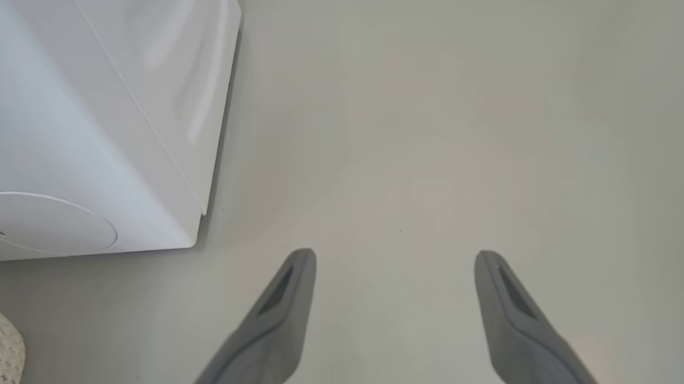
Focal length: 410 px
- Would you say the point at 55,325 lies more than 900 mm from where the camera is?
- no
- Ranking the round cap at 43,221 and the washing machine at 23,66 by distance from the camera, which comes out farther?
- the round cap
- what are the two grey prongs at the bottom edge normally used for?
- they're gripper fingers, used for grabbing and holding things.
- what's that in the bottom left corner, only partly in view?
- something off-white with a woven-looking texture
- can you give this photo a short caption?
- gripper over a bare grey floor beside a white appliance
